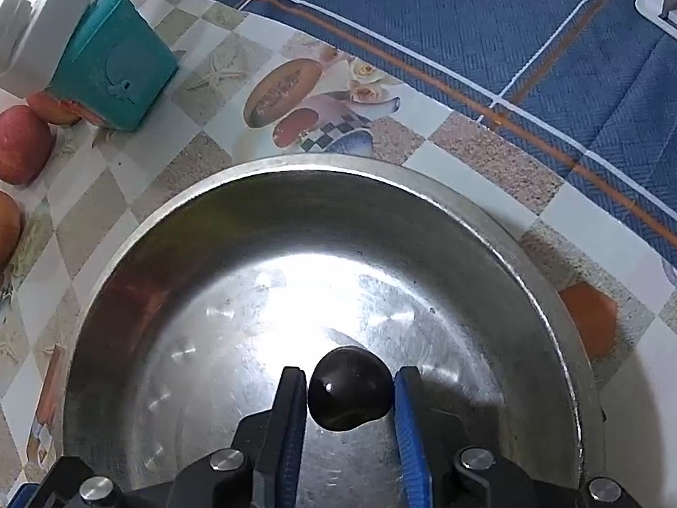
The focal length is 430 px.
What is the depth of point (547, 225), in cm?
15.2
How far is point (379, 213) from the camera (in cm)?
15.6
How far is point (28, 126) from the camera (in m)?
0.290
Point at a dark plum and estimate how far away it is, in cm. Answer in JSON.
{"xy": [349, 396], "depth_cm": 11.8}
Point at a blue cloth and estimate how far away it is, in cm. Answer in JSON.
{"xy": [557, 14], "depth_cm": 18.1}
